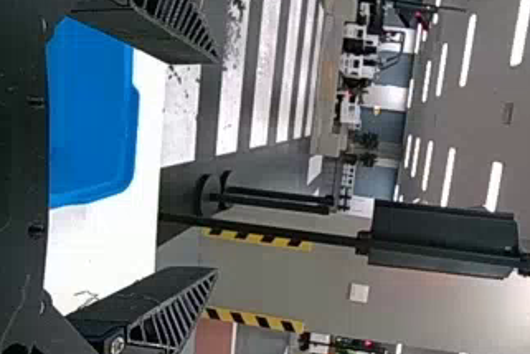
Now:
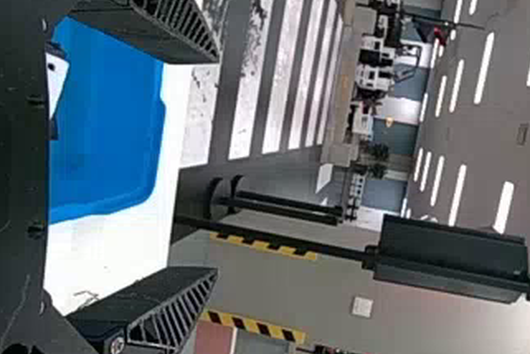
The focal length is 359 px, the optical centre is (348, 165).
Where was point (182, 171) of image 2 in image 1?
[168, 169]
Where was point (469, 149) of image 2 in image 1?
[457, 132]
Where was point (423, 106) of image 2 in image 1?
[409, 92]
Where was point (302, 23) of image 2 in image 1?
[283, 14]
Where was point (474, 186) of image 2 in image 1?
[464, 168]
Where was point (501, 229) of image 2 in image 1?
[491, 207]
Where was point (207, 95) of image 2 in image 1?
[189, 90]
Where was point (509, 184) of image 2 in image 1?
[497, 164]
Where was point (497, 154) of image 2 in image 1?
[485, 135]
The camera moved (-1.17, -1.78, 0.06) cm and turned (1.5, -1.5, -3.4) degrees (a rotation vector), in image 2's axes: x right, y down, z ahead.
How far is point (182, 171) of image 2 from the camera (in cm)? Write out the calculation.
In image 1: (168, 169)
Lens distortion: small
With the camera's turn undone = (168, 169) rotated by (-1.5, 1.5, 3.4) degrees = (179, 168)
Parallax in x = 179 − 182 = -3 px, too small to triangulate
Estimated depth ≈ 205.6 cm
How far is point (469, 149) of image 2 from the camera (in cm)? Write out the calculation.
In image 1: (457, 132)
Lens distortion: small
With the camera's turn undone = (457, 132) rotated by (-1.5, 1.5, 3.4) degrees = (469, 148)
Parallax in y = 148 − 149 = -1 px, too small to triangulate
Estimated depth ≈ 649.3 cm
